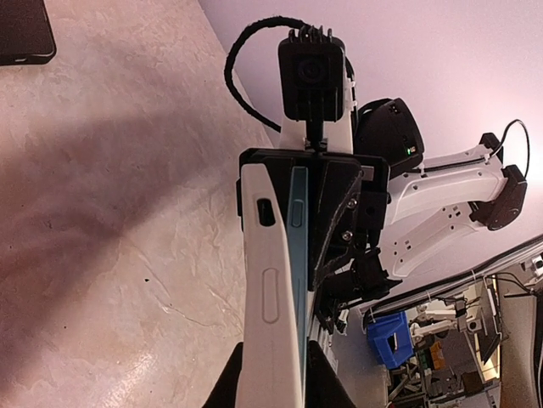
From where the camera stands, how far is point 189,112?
1.217ft

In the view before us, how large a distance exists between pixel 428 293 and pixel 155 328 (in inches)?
30.96

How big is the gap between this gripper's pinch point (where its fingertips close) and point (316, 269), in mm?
47

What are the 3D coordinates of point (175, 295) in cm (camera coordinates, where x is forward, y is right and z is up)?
(23.1, -8.0, -7.5)

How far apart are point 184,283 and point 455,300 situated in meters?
0.82

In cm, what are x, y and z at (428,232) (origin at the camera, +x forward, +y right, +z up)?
(48.6, 27.8, -5.0)

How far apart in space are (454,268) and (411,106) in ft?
1.52

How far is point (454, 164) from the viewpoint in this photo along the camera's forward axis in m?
0.34

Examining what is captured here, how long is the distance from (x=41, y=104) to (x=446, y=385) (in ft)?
13.75

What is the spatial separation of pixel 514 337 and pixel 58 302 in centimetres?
506.3

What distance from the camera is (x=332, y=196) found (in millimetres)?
151

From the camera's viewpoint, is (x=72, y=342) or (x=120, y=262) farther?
(x=120, y=262)

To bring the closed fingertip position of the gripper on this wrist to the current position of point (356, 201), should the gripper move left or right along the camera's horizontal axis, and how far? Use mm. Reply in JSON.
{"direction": "right", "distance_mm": 46}

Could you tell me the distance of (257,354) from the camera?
0.06 m

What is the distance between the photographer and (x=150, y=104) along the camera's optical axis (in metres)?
0.29

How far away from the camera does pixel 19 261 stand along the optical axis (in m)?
0.12

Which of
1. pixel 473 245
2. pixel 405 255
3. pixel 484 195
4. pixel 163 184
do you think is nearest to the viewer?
pixel 163 184

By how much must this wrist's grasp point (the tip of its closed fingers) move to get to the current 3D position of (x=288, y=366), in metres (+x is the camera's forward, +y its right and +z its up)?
(-0.041, 0.002, 0.019)

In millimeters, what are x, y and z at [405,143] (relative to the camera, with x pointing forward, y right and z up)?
(247, 120, 55)

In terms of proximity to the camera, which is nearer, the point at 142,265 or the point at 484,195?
the point at 142,265

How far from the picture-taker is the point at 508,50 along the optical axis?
0.51 m

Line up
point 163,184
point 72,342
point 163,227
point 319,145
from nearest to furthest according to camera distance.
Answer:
point 72,342
point 319,145
point 163,227
point 163,184

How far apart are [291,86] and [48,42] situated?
0.20 m

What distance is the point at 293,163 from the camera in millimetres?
171

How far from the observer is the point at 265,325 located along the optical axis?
0.208ft

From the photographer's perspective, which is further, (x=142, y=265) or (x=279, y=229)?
(x=142, y=265)

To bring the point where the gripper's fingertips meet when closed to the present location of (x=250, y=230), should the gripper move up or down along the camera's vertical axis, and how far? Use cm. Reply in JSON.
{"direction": "up", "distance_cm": 4.2}
